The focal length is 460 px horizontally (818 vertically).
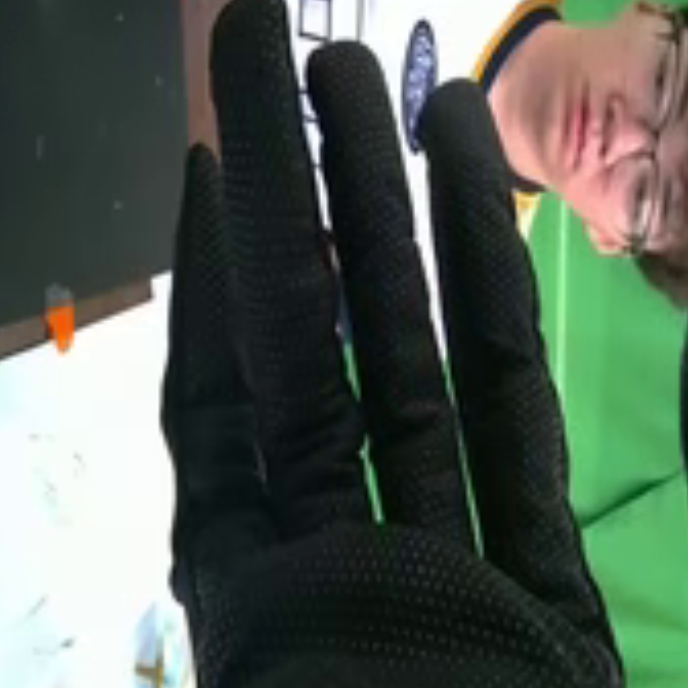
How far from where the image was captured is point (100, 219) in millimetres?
255

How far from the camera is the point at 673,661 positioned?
1315mm

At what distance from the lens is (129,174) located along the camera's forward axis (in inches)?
10.87

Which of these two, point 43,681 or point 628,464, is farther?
point 628,464

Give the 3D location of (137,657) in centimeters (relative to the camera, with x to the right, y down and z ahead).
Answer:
(-11.6, 10.0, 27.5)

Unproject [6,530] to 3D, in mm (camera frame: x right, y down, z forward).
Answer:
(-137, 43, 203)

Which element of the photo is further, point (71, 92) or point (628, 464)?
point (628, 464)

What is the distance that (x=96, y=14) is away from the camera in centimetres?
25.2

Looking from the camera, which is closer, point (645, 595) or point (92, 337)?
point (92, 337)

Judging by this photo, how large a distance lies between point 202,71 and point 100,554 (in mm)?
211

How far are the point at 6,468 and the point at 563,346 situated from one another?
134.9 centimetres

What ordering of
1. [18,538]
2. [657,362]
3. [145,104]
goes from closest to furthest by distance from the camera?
[18,538] < [145,104] < [657,362]

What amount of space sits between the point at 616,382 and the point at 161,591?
1.334 m

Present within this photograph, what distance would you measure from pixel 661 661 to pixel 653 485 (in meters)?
0.319

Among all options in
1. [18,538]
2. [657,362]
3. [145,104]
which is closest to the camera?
[18,538]

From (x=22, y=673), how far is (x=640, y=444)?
146.5 centimetres

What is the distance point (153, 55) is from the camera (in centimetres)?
30.1

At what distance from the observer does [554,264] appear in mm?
1294

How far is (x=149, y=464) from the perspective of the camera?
29.0 centimetres

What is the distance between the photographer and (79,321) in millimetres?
240

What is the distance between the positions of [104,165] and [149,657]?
160mm

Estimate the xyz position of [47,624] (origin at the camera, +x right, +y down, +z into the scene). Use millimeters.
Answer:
(-132, 71, 222)

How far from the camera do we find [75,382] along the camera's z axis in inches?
9.38
